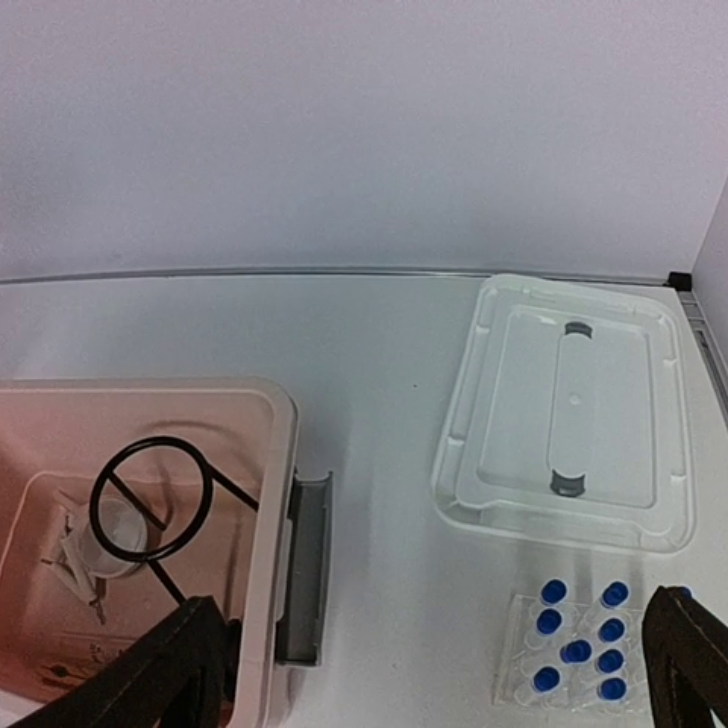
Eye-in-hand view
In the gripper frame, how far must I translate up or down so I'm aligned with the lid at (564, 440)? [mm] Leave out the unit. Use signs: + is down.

164

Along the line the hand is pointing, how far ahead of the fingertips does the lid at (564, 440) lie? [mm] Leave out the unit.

300

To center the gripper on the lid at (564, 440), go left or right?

right

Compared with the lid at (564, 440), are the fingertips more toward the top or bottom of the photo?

bottom

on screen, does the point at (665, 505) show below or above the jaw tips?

above

